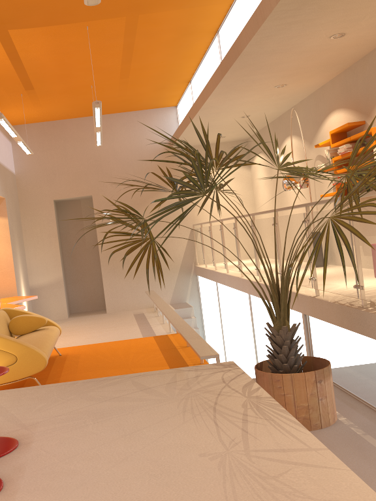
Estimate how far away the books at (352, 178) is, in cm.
725.8
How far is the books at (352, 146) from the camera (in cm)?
730.1
